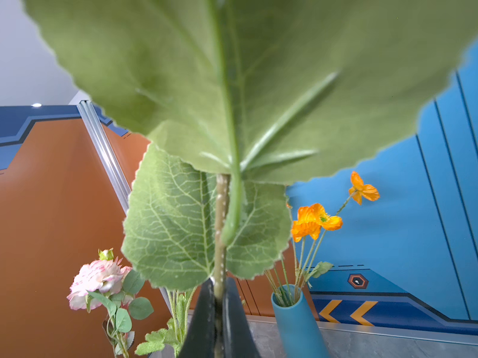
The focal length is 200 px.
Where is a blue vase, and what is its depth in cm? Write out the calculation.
Position in the image: (302, 341)
Endpoints: (280, 334), (315, 320)
Size in pixels = sqrt((315 - 280)**2 + (334 - 320)**2) = 38 px
Actual size ~ 8.0 cm
Depth = focal length * actual size / size in pixels = 200 * 8.0 / 38 = 42.1 cm
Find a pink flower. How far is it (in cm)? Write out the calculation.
Position in the image: (101, 275)
Endpoints: (88, 264), (103, 293)
Size in pixels = sqrt((103 - 88)**2 + (293 - 264)**2) = 33 px
Actual size ~ 4.8 cm
Depth = focal length * actual size / size in pixels = 200 * 4.8 / 33 = 29.1 cm
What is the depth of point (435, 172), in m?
0.408
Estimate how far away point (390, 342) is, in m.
0.480
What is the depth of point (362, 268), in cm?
52.3
